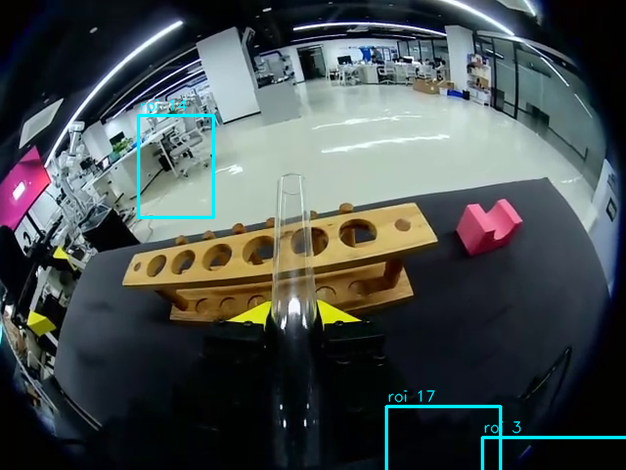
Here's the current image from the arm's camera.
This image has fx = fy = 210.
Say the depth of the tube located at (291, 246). 0.3 feet
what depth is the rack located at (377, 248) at 0.4 feet
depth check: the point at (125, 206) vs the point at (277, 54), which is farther the point at (277, 54)
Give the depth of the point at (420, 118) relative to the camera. 8.5 feet
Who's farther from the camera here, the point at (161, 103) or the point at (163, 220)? the point at (161, 103)
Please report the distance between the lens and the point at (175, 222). 5.9 feet
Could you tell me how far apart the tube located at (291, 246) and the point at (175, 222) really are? 6.8 feet
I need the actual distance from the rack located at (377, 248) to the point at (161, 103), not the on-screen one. 15.8 feet
